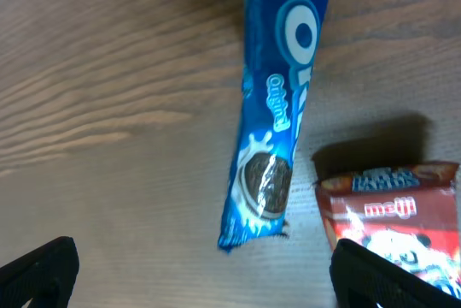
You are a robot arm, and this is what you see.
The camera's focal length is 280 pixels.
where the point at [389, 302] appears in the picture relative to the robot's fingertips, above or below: below
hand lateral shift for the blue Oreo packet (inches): 1.6 right
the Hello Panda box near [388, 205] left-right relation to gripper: right
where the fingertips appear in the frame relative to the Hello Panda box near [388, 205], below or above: below
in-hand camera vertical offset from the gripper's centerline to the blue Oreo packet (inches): 2.8 up
